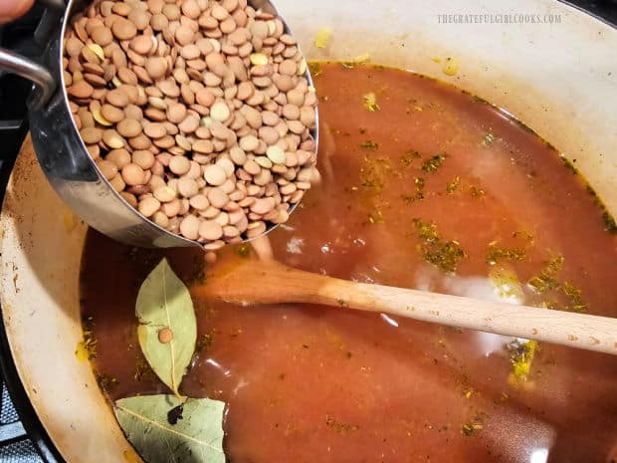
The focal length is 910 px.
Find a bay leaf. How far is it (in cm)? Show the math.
Pixel: (169, 320)
Edges: (160, 261), (176, 394)
Size in the image = sqrt((176 - 160)^2 + (394 - 261)^2) = 134 px
True size: about 6.0 cm
Distance from the camera = focal length * true size / size in the image = 910 * 6.0 / 134 = 40.7 cm
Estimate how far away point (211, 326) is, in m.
0.418
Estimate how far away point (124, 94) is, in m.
0.344
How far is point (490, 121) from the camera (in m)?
0.474
